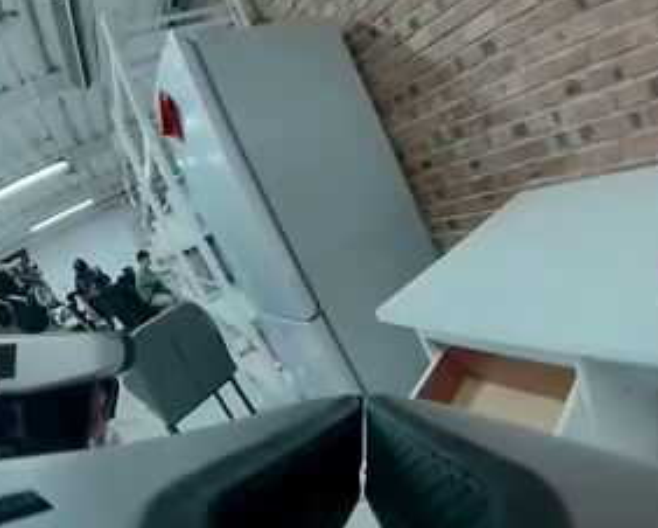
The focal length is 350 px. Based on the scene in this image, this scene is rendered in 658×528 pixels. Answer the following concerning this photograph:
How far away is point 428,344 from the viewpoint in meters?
0.689

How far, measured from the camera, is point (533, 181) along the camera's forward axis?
0.878 metres

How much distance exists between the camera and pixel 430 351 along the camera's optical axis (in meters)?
0.693

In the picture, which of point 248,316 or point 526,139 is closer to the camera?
point 526,139

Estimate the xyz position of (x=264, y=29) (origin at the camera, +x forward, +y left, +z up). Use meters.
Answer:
(0.914, 0.204, 0.690)

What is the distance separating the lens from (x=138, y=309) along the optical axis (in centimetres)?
450.7

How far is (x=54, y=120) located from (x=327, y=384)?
4.363 meters

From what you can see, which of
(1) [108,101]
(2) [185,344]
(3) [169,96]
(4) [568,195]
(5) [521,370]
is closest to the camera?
(5) [521,370]

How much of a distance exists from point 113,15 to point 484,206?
2.586 metres

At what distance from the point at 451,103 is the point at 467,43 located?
190 mm

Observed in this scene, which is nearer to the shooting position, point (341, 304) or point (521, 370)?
point (521, 370)

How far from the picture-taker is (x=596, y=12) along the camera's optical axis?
0.526 m

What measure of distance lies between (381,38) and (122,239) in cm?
556.5

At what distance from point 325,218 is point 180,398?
990 millimetres

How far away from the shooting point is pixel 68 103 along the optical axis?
3272 mm

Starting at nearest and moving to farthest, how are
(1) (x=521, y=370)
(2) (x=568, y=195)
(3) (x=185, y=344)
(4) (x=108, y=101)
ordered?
(1) (x=521, y=370) < (2) (x=568, y=195) < (3) (x=185, y=344) < (4) (x=108, y=101)

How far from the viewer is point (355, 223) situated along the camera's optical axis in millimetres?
1065

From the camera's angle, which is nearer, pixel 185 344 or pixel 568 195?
pixel 568 195

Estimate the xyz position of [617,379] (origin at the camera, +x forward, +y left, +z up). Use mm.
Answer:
(471, -470, -205)

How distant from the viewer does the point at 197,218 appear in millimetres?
1373

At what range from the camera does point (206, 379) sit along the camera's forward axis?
1.487 meters

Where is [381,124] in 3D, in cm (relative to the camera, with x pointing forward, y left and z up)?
(112.9, -17.5, 47.1)

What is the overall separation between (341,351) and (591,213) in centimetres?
74.7
